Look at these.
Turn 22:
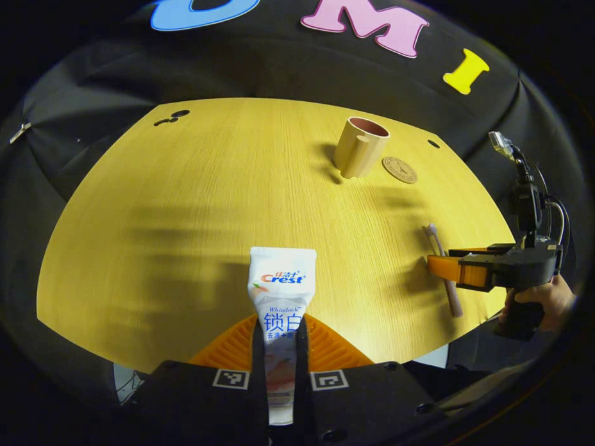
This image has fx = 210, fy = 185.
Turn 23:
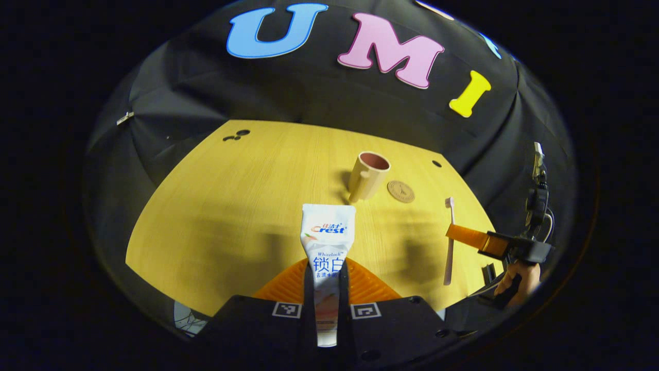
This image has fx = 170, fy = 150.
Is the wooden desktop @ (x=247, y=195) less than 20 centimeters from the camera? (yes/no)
no
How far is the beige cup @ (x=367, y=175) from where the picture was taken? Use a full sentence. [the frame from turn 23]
Along the camera's viewing axis, the beige cup @ (x=367, y=175) is 31.5 centimeters out.
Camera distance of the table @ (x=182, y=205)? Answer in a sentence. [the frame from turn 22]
The distance between the camera and the table @ (x=182, y=205) comes out to 26.4 centimeters.
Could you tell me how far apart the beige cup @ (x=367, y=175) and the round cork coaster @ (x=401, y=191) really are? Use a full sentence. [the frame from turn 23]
A string stretched from the beige cup @ (x=367, y=175) to the round cork coaster @ (x=401, y=191) would measure 18.9 centimeters.
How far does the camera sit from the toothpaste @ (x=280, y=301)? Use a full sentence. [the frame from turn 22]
Seen from the camera, the toothpaste @ (x=280, y=301) lies at a depth of 12.3 centimeters.
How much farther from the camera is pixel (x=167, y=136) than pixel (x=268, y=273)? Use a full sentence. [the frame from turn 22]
Behind pixel (x=268, y=273), at a greater camera distance, sits pixel (x=167, y=136), by 22.4 centimeters.
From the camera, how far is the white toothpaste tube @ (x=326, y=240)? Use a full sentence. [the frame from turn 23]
Relative to the camera, the white toothpaste tube @ (x=326, y=240) sits at a depth of 13.0 centimeters.
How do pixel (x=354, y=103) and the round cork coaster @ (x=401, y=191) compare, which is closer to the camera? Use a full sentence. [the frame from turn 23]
From the camera's viewpoint, the closer of pixel (x=354, y=103) and the round cork coaster @ (x=401, y=191) is the round cork coaster @ (x=401, y=191).
